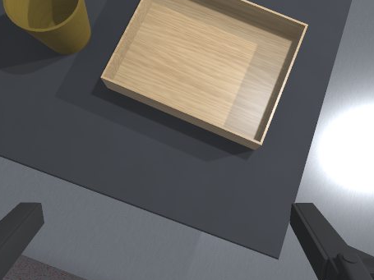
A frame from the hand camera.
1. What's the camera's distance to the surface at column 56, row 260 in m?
Depth: 1.082 metres.
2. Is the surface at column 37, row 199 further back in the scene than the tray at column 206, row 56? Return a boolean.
True
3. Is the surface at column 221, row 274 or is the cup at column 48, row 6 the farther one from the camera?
My answer is the surface at column 221, row 274.
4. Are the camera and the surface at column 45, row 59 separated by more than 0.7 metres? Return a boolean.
False
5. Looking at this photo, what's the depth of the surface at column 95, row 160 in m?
The surface at column 95, row 160 sits about 0.385 metres away.
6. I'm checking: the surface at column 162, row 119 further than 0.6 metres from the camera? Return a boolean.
False
